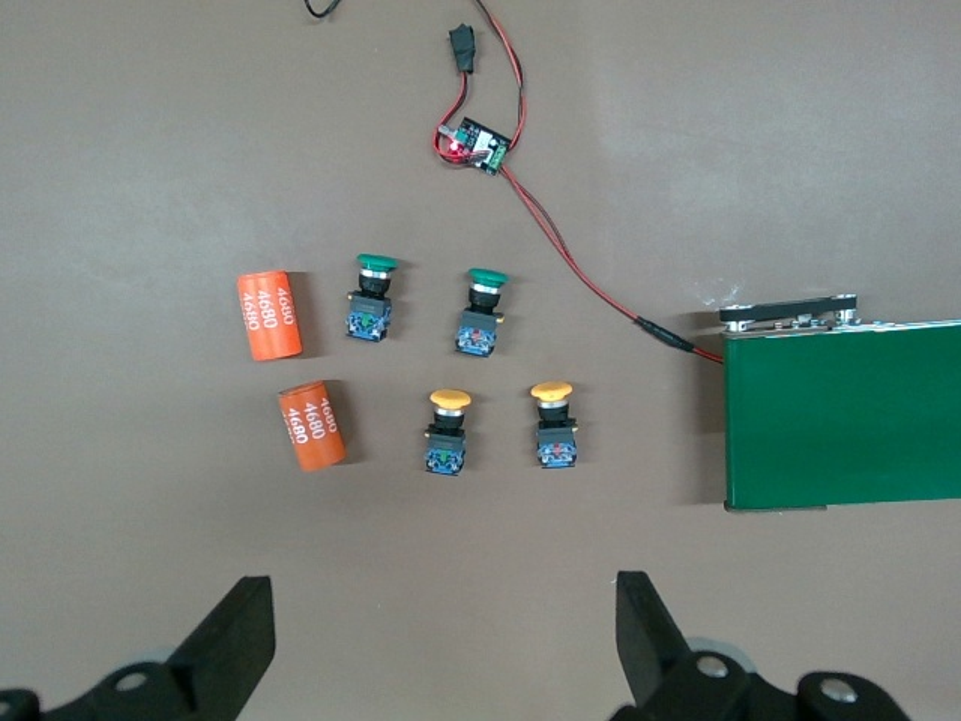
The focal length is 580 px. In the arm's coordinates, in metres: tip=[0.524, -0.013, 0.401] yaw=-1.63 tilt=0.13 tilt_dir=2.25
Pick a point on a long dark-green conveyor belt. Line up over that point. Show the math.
Long dark-green conveyor belt: at (840, 413)
Spot straight below the gripper: (515, 357)
Error right in the image ≈ 0.274 m
Error up in the image ≈ -0.038 m
Image right, in the arm's axes = (cos(yaw), sin(yaw)) = (cos(-1.63), sin(-1.63)) = (-0.059, -0.998)
Image up, in the arm's axes = (-sin(yaw), cos(yaw)) = (0.998, -0.059)
Move = error right × image right + error up × image up = 0.274 × (-0.059, -0.998) + (-0.038) × (0.998, -0.059) = (-0.054, -0.271) m
Goal = tip + move = (0.524, -0.013) + (-0.054, -0.271) = (0.470, -0.284) m
Length of the move = √((-0.054)² + (-0.271)²) = 0.276 m
Lined up to begin with (within 0.02 m)? 0.276 ≥ 0.02, so no
